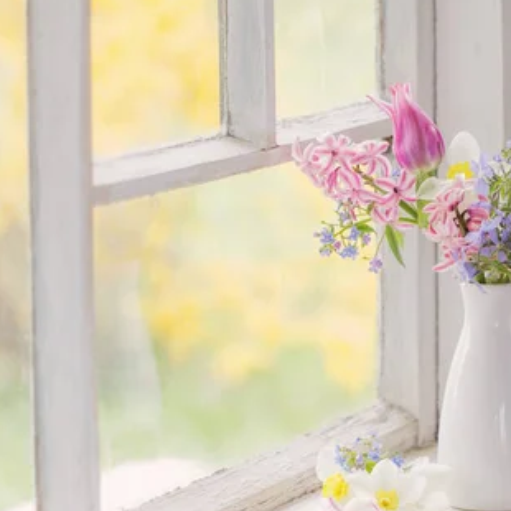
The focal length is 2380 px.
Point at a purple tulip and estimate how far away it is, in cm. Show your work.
Pixel: (412, 132)
Opposite edges: (391, 86), (429, 170)
Size in the image = sqrt((429 - 391)^2 + (170 - 86)^2) = 92 px
Physical size ≈ 6.3 cm
Distance = focal length * physical size / size in the image = 2380 * 6.3 / 92 = 163.0 cm
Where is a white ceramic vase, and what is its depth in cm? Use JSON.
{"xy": [492, 411], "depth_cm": 166.8}
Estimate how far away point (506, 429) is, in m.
1.668
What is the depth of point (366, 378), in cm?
188.3
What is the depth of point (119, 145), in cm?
159.8
